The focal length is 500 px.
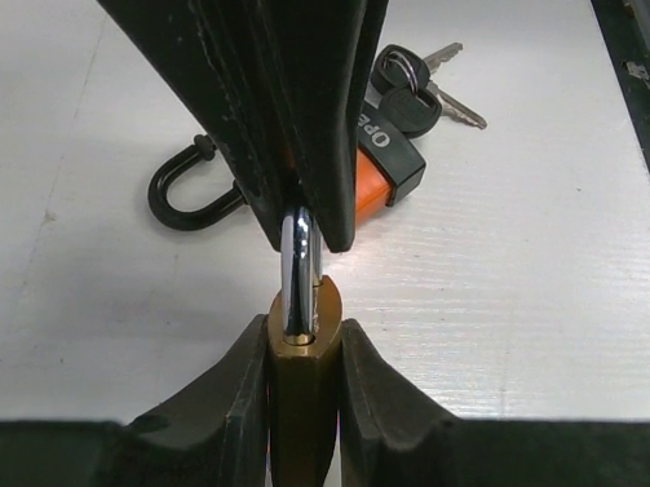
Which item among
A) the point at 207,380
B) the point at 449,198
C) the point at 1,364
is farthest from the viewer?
the point at 449,198

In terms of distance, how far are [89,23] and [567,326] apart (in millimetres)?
230

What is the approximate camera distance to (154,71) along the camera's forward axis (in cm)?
21.0

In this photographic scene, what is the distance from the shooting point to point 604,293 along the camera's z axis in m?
0.185

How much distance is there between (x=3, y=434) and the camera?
0.107ft

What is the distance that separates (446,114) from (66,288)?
0.163 meters

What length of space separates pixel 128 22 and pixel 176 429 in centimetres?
5.6

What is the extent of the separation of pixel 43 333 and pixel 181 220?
56mm

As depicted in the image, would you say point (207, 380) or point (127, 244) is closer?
point (207, 380)

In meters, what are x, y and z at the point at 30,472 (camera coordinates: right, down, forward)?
(-0.019, 0.015, 0.031)

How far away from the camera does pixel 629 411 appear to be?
0.541ft

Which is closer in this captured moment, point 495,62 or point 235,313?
point 235,313

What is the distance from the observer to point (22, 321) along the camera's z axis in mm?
154

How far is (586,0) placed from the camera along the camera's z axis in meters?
0.270

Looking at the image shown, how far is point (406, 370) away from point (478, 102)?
12.7cm

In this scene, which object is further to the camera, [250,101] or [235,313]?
[235,313]

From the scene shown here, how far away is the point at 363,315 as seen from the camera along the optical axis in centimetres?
16.9

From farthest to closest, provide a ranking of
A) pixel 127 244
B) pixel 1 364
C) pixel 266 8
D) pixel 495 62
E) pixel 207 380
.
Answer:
pixel 495 62 > pixel 127 244 > pixel 1 364 > pixel 207 380 > pixel 266 8

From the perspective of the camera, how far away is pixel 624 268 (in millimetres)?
192

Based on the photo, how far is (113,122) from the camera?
0.195 meters

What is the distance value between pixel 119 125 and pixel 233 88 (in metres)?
0.135

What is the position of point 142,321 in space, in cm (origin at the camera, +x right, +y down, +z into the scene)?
(-5.8, 2.5, 15.9)

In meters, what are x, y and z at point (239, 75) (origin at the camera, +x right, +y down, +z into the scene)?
(-0.013, -0.025, 0.077)
